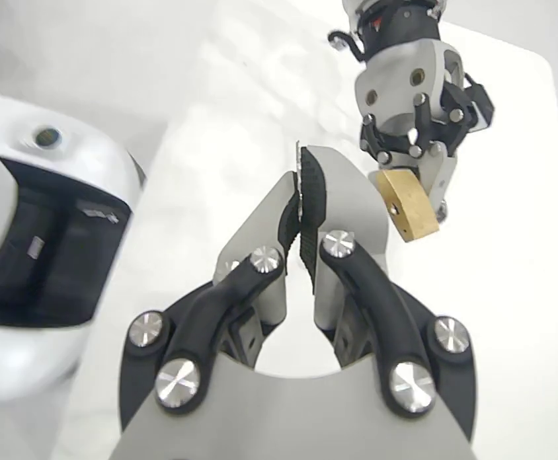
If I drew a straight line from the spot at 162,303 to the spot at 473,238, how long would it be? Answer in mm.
around 390 mm

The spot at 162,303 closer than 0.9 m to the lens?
yes

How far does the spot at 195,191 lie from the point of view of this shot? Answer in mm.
around 379 mm

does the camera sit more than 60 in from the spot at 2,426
no

